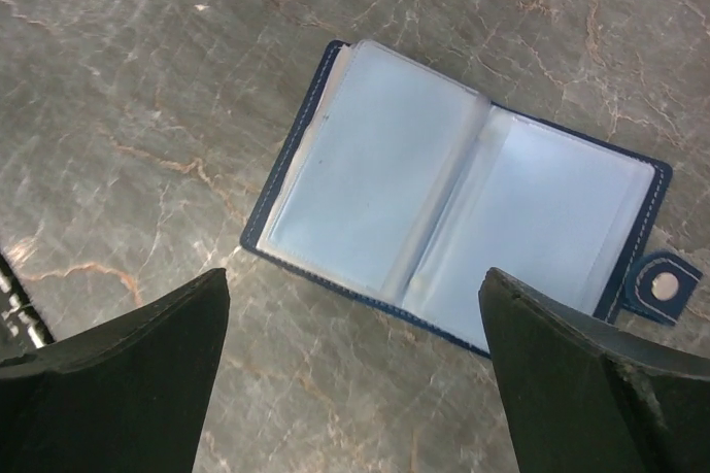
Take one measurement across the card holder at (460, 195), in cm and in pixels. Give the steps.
True span ≈ 15.2 cm
Edge pixels: (287, 139), (625, 280)
Apparent span = √((625 - 287)² + (280 - 139)²) = 366 px
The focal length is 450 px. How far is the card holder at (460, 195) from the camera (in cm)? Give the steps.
Distance from the camera = focal length · true span / apparent span = 450 · 15.2 / 366 = 18.7 cm
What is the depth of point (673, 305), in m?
0.174
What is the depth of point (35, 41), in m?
0.236
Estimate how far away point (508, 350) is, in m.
0.122
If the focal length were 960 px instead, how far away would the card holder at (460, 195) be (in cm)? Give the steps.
Distance from the camera = focal length · true span / apparent span = 960 · 15.2 / 366 = 39.9 cm
